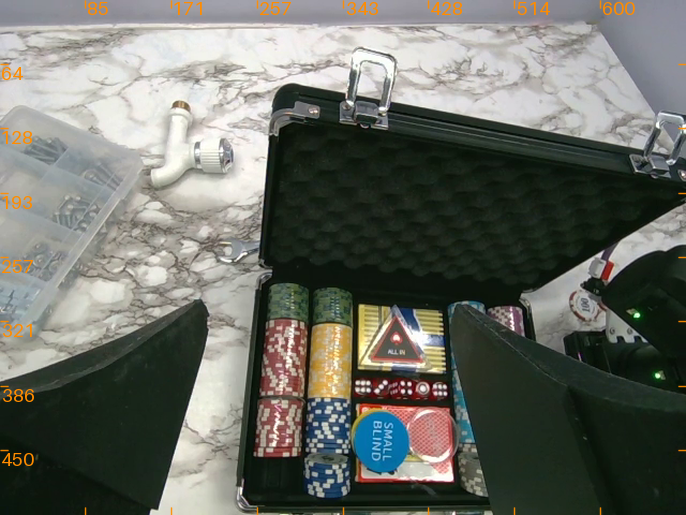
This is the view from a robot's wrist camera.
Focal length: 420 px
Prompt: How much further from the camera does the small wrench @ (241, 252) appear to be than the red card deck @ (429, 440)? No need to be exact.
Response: 6 centimetres.

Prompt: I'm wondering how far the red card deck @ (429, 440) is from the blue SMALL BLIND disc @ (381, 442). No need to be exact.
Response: 5 centimetres.

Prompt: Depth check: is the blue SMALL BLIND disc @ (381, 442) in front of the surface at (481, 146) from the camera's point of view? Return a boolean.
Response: False

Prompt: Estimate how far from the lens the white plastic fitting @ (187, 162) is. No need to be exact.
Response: 46 centimetres.

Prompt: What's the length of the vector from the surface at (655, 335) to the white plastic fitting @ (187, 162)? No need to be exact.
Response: 46 centimetres.

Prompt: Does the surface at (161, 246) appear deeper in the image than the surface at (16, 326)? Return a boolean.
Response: True

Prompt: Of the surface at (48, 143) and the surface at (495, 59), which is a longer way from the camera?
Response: The surface at (495, 59).

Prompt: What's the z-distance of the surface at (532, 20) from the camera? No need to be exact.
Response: 73 centimetres.

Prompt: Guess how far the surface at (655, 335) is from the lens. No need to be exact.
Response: 30 centimetres.

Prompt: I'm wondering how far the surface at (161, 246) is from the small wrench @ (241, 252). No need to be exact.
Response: 8 centimetres.

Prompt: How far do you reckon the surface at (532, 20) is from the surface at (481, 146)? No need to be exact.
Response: 64 centimetres.

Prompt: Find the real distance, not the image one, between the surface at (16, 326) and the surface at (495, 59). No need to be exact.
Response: 72 centimetres.

